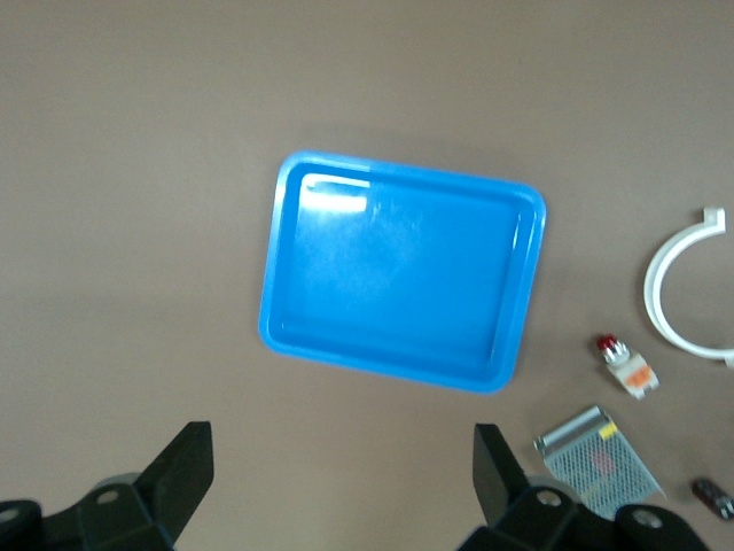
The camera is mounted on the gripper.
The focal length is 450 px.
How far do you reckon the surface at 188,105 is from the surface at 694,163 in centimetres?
64.1
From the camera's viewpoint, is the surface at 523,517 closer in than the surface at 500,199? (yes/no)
yes
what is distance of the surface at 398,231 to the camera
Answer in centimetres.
57.7
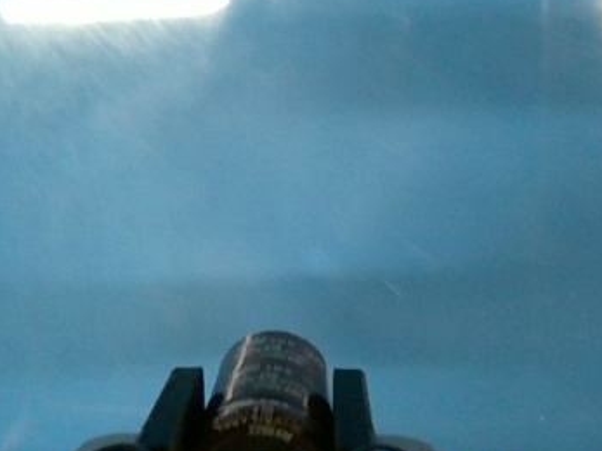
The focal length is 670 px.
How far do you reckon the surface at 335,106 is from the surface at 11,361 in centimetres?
14.0
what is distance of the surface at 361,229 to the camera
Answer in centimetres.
21.6
